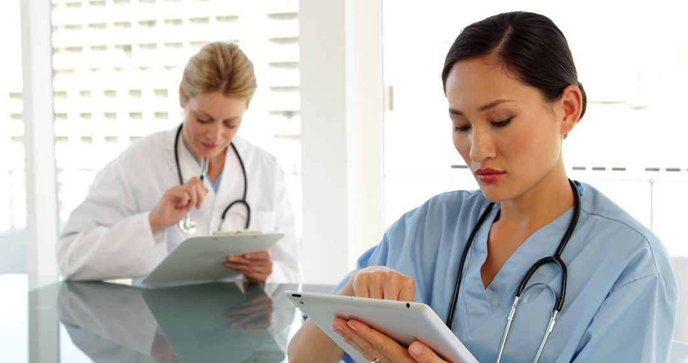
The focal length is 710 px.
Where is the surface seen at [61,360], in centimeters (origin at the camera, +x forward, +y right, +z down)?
(139, -56, 35)

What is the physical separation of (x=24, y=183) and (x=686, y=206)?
3.18m

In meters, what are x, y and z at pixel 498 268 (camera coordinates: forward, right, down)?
(1.26, 0.27, 0.15)

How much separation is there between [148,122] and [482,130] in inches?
110

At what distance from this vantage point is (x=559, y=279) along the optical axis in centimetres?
113

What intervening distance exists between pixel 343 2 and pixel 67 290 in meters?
1.66

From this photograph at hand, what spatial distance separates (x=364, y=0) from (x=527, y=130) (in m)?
2.12

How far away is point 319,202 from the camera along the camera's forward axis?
124 inches

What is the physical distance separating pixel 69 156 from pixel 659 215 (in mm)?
2932

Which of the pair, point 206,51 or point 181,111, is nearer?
point 206,51

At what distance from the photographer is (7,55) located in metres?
3.96

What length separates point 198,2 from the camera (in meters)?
3.43

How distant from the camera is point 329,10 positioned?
304cm

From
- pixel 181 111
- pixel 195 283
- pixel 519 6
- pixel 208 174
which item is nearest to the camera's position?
pixel 195 283

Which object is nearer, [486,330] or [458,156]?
[486,330]

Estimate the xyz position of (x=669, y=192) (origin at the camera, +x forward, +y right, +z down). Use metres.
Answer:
(2.87, 1.31, 0.04)

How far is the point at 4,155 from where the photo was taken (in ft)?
13.9

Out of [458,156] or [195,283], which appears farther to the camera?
[458,156]

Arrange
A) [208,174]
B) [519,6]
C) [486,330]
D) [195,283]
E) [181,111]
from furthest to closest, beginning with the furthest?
1. [181,111]
2. [519,6]
3. [208,174]
4. [195,283]
5. [486,330]

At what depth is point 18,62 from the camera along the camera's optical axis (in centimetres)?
397

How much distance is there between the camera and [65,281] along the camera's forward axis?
2.15 meters

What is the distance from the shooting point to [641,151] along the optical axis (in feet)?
9.34

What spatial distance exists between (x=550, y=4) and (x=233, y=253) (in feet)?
5.64
